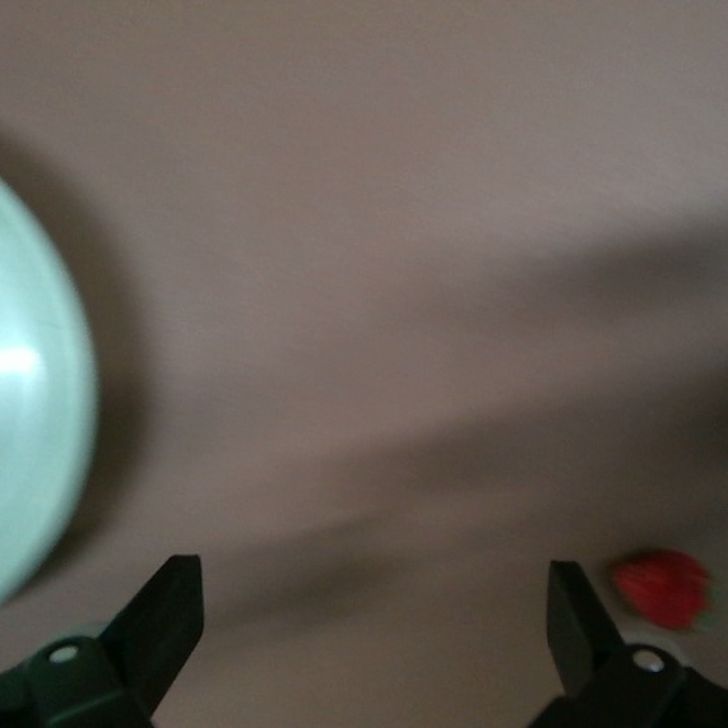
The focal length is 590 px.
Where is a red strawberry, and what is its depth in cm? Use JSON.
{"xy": [666, 584], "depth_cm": 23.6}
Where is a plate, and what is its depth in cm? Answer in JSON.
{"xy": [8, 363], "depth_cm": 21.2}
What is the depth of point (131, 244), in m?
0.219
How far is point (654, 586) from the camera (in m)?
0.238
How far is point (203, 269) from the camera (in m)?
0.223
